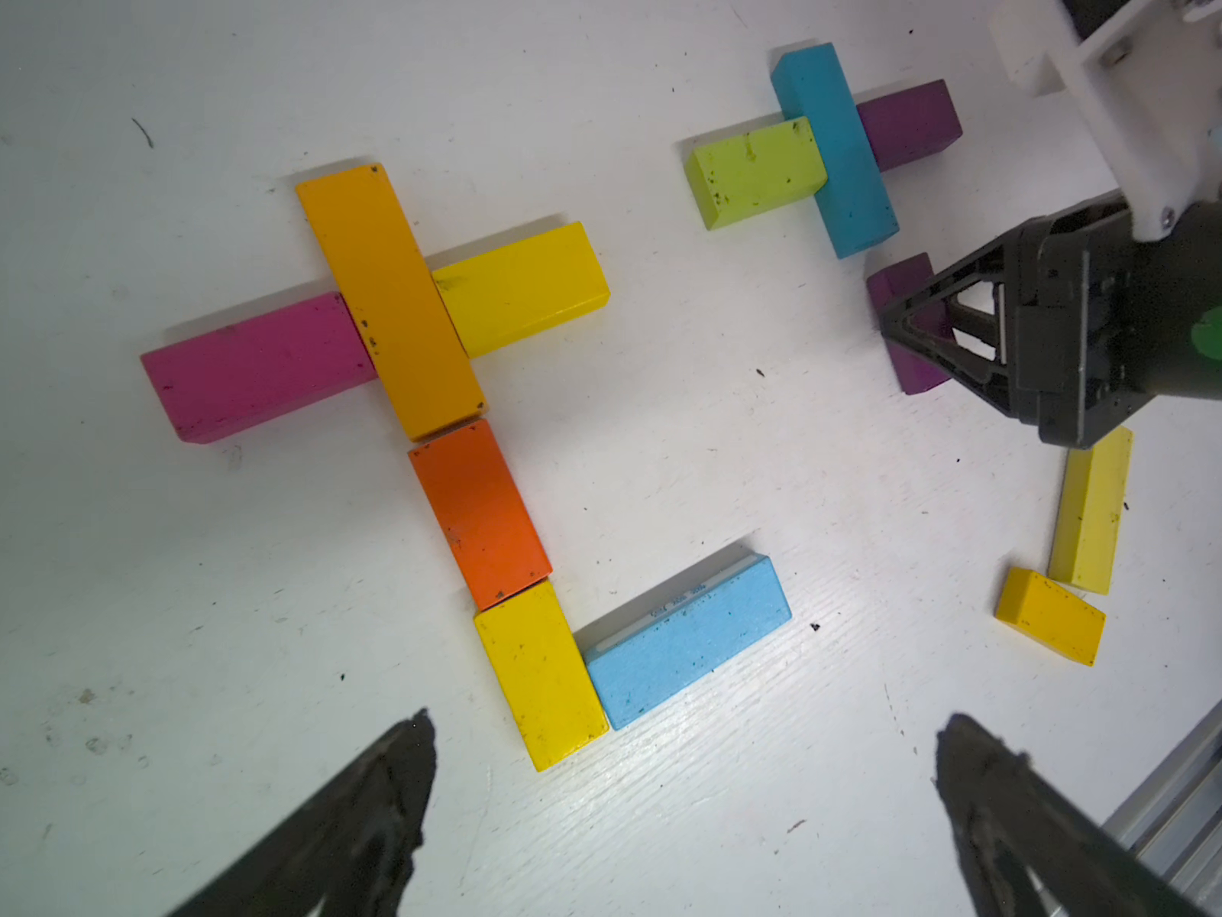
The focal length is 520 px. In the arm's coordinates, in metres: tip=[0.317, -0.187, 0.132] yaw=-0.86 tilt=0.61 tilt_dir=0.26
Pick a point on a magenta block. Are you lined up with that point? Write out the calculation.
Magenta block: pixel (253, 371)
Spot straight below the gripper: (599, 603)
Offset right in the image ≈ -0.117 m
Offset up in the image ≈ 0.081 m
Image right, in the arm's axes = (cos(yaw), sin(yaw)) = (cos(-0.86), sin(-0.86)) = (0.652, -0.758)
Image up, in the arm's axes = (-sin(yaw), cos(yaw)) = (0.758, 0.652)
Move = offset right * image right + offset up * image up = -0.117 * (0.652, -0.758) + 0.081 * (0.758, 0.652) = (-0.015, 0.141) m
Target = tip + move = (0.317, -0.187) + (-0.015, 0.141) = (0.302, -0.046) m
Distance to move = sqrt((-0.015)^2 + 0.141^2) = 0.142 m
Lined up (within 0.02 m)? 0.142 >= 0.02, so no
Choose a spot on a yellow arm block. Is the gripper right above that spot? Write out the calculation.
Yellow arm block: pixel (533, 284)
Spot straight below the gripper: (599, 603)
Offset right in the image ≈ -0.029 m
Offset up in the image ≈ 0.118 m
Image right, in the arm's axes = (cos(yaw), sin(yaw)) = (cos(-0.86), sin(-0.86)) = (0.652, -0.758)
Image up, in the arm's axes = (-sin(yaw), cos(yaw)) = (0.758, 0.652)
Move = offset right * image right + offset up * image up = -0.029 * (0.652, -0.758) + 0.118 * (0.758, 0.652) = (0.071, 0.099) m
Target = tip + move = (0.317, -0.187) + (0.071, 0.099) = (0.388, -0.088) m
Distance to move = sqrt(0.071^2 + 0.099^2) = 0.122 m
Lined up (within 0.02 m)? 0.122 >= 0.02, so no
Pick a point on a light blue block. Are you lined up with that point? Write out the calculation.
Light blue block: pixel (808, 78)
Spot straight below the gripper: (599, 603)
Offset right in the image ≈ 0.094 m
Offset up in the image ≈ 0.225 m
Image right, in the arm's axes = (cos(yaw), sin(yaw)) = (cos(-0.86), sin(-0.86)) = (0.652, -0.758)
Image up, in the arm's axes = (-sin(yaw), cos(yaw)) = (0.758, 0.652)
Move = offset right * image right + offset up * image up = 0.094 * (0.652, -0.758) + 0.225 * (0.758, 0.652) = (0.232, 0.075) m
Target = tip + move = (0.317, -0.187) + (0.232, 0.075) = (0.549, -0.112) m
Distance to move = sqrt(0.232^2 + 0.075^2) = 0.244 m
Lined up (within 0.02 m)? 0.244 >= 0.02, so no
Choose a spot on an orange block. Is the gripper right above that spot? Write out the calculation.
Orange block: pixel (461, 469)
Spot straight below the gripper: (599, 603)
Offset right in the image ≈ -0.052 m
Offset up in the image ≈ 0.051 m
Image right, in the arm's axes = (cos(yaw), sin(yaw)) = (cos(-0.86), sin(-0.86)) = (0.652, -0.758)
Image up, in the arm's axes = (-sin(yaw), cos(yaw)) = (0.758, 0.652)
Move = offset right * image right + offset up * image up = -0.052 * (0.652, -0.758) + 0.051 * (0.758, 0.652) = (0.005, 0.073) m
Target = tip + move = (0.317, -0.187) + (0.005, 0.073) = (0.322, -0.114) m
Distance to move = sqrt(0.005^2 + 0.073^2) = 0.073 m
Lined up (within 0.02 m)? 0.073 >= 0.02, so no
